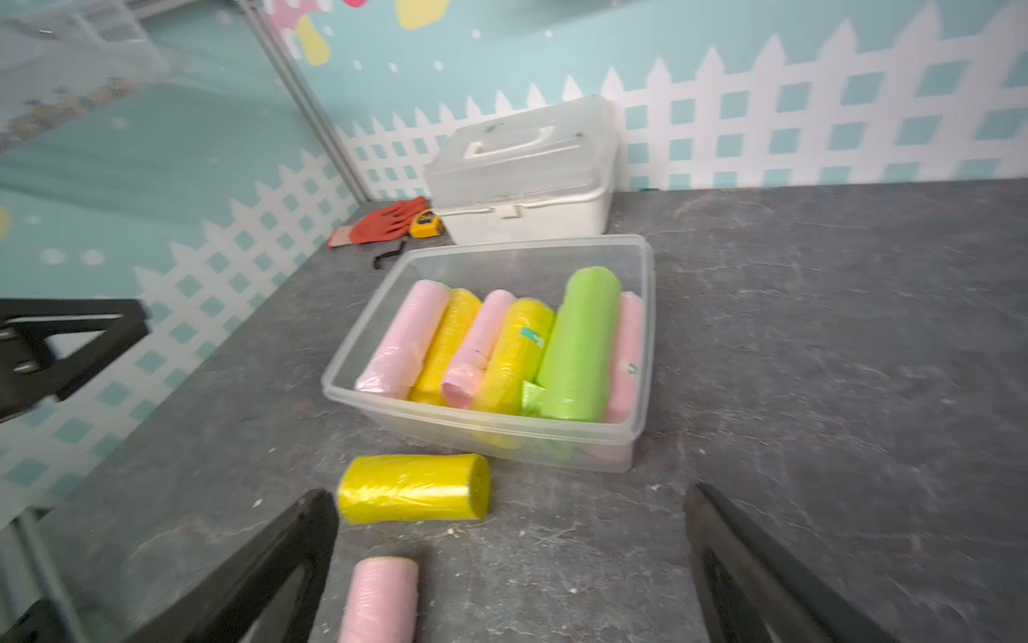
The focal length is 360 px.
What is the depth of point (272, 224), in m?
0.754
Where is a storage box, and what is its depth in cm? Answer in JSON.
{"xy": [484, 428], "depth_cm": 27.3}
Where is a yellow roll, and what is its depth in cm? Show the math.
Pixel: (414, 496)
Opposite edges: (338, 491), (490, 486)
Size in the image = sqrt((490 - 338)^2 + (491 - 486)^2) = 152 px
Real size: about 13.7 cm
Depth = focal length * real size / size in the image = 360 * 13.7 / 152 = 32.4 cm
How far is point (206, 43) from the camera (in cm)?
63.3
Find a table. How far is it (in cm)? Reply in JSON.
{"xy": [779, 335], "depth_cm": 34.1}
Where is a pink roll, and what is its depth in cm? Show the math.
Pixel: (377, 600)
Opposite edges: (346, 599), (418, 599)
Size in the image = 418 - 346 = 72 px
Real size: about 5.2 cm
Depth = focal length * real size / size in the image = 360 * 5.2 / 72 = 26.0 cm
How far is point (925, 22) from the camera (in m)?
0.362
